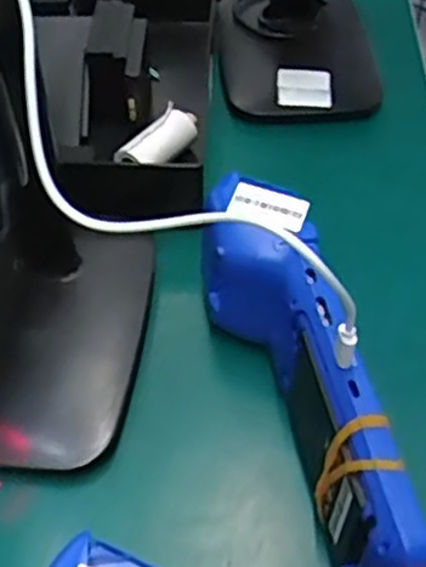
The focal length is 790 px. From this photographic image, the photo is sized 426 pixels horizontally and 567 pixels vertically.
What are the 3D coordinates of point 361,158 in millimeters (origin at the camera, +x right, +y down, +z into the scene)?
(109, -92, 575)

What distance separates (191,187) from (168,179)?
0.050 feet

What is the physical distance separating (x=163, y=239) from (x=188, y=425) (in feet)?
0.372

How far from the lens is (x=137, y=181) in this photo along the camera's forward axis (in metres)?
0.483

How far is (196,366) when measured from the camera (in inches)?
17.40

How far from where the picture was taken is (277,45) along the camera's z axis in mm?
627

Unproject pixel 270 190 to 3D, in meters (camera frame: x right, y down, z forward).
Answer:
(0.031, -0.050, 0.418)

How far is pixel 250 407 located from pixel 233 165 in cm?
21.5

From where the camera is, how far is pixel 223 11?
2.148 ft

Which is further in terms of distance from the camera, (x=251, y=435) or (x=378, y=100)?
(x=378, y=100)

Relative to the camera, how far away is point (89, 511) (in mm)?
402

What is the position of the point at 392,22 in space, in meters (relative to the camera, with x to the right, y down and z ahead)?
(0.159, -0.230, 0.677)

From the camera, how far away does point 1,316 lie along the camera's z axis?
43.2cm

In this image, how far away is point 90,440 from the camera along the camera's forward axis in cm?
41.4

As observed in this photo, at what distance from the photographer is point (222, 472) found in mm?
412

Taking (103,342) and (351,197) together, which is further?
(351,197)

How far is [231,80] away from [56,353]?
0.295 m

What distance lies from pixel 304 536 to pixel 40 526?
12.7 centimetres

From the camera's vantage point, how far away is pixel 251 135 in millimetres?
585

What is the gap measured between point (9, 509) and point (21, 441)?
1.26 inches
